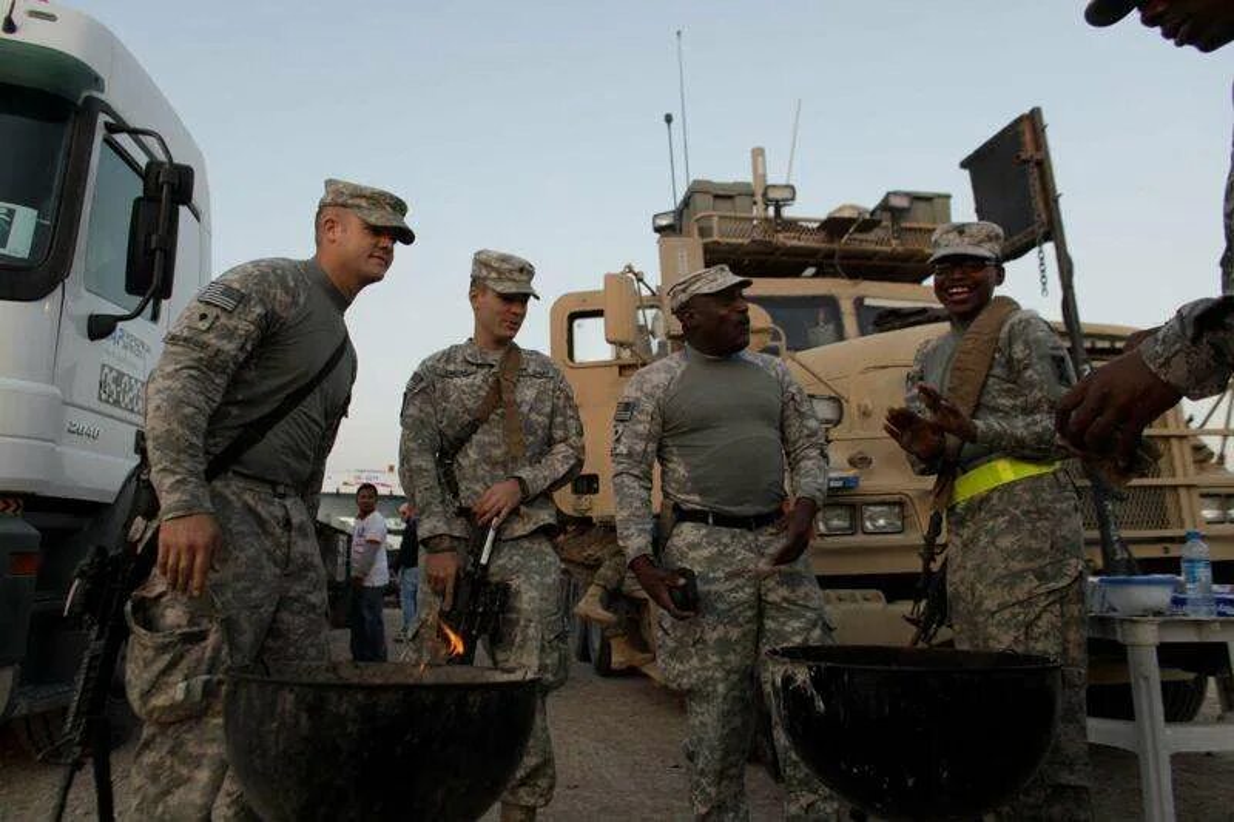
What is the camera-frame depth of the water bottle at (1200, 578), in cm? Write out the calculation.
Opposite edges: (1192, 529), (1201, 617)
Real size parallel to the image plane ≈ 30.4 cm
Apparent size = √((1201 - 1192)² + (617 - 529)²) = 88 px
Focal length ≈ 970 px
Depth = focal length · real size / apparent size = 970 · 30.4 / 88 = 335.1 cm
